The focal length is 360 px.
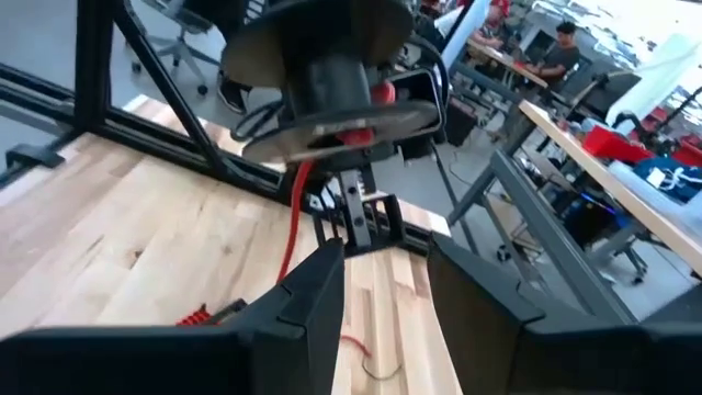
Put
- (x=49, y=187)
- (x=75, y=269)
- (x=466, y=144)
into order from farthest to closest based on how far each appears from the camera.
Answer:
(x=466, y=144) → (x=49, y=187) → (x=75, y=269)

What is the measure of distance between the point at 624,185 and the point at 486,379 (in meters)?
1.492

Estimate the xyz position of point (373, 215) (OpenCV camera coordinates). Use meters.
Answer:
(0.016, 0.014, 0.238)

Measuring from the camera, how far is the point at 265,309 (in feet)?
0.204

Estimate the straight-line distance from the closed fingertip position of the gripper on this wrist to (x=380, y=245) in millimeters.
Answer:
126

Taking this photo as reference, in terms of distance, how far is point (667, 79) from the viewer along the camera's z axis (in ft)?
10.960

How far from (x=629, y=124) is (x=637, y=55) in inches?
67.13

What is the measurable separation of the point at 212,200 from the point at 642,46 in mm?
5495

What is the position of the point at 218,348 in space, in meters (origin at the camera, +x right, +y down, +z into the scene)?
(-0.013, 0.015, 0.034)

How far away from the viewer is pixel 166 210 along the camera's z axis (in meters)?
0.542

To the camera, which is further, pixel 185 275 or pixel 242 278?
pixel 242 278

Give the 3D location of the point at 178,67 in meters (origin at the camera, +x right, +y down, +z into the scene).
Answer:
(-1.258, -0.929, 2.583)

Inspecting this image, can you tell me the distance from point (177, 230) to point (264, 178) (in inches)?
8.24

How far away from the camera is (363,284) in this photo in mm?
608

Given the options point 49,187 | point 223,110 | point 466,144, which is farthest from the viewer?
point 466,144

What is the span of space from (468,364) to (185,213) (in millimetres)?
554

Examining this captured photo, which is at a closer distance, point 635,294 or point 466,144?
point 635,294

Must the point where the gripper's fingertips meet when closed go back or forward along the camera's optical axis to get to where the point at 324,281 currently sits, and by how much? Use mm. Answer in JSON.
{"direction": "back", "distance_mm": 35}

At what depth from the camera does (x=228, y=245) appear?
0.544 metres

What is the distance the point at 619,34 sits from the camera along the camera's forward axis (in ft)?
14.221

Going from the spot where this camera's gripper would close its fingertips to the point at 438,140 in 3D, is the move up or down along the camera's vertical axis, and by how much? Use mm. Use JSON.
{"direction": "up", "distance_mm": 58}

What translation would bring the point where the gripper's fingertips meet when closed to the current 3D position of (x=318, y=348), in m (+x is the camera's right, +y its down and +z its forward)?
(-0.017, 0.013, -0.038)

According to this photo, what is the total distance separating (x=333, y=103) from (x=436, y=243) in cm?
8.9

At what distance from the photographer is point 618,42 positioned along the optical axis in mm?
4346

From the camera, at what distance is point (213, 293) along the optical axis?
47.1cm

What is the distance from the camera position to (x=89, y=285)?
40.7 centimetres

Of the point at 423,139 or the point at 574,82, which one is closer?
the point at 423,139
